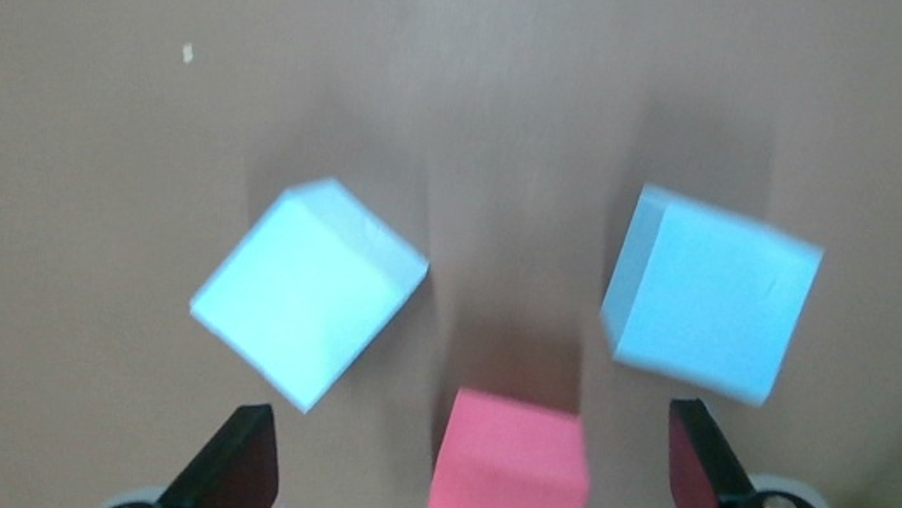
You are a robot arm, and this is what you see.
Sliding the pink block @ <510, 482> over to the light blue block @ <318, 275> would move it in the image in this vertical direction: up.
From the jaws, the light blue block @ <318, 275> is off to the left as seen in the photo.
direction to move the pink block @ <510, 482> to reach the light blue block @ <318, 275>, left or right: left
